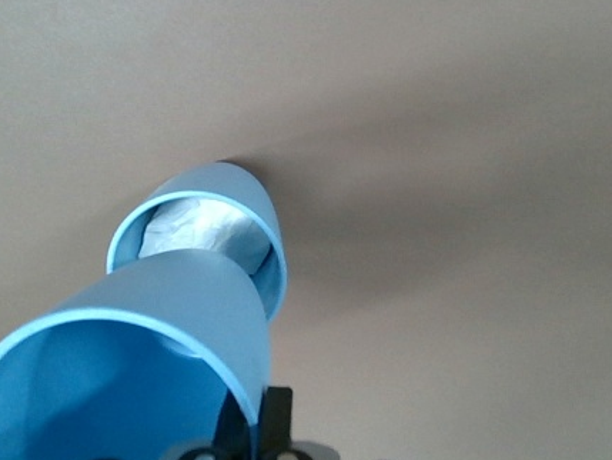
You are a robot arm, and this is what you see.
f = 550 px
<question>How far is pixel (66, 240) from me, looking through this camera?</question>
<answer>The camera is 33.6 centimeters from pixel (66, 240).</answer>
<question>Estimate how far from the lens pixel (388, 265) is.</question>
<answer>Roughly 35.2 centimeters from the viewpoint.</answer>
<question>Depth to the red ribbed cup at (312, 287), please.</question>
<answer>There isn't a red ribbed cup in this view.</answer>
<question>Give a pixel on a standing cup, and its distance along the optical axis in centimetres.</question>
<answer>(213, 232), 26.7 centimeters</answer>
